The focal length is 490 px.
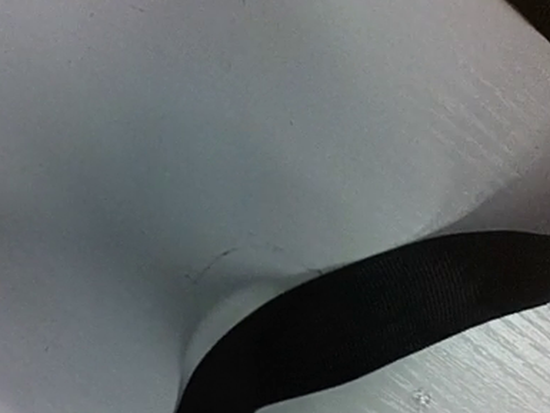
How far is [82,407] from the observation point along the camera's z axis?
126mm

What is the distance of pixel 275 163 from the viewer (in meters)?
0.11

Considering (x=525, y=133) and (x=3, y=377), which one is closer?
(x=525, y=133)

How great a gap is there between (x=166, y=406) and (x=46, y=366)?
0.04 metres

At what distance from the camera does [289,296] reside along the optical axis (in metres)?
0.11

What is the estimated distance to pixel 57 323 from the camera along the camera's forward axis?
123 millimetres

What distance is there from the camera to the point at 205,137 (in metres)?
0.11

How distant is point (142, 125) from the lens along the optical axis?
0.11 m

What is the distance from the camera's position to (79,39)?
0.11 meters

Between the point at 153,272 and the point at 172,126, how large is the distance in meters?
0.04

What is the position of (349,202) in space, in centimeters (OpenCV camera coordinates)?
(1.7, -0.1, 11.0)

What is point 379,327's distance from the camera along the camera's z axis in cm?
11.3

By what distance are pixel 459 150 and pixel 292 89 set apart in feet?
0.13

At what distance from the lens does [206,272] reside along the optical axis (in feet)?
0.38

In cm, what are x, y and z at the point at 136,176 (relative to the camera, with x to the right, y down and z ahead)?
(-3.3, -0.7, 11.4)

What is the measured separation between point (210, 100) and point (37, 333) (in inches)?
3.16

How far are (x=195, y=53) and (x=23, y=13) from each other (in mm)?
49

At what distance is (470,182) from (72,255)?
0.10m

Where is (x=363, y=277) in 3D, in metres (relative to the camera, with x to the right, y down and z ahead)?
(0.021, 0.016, 0.112)
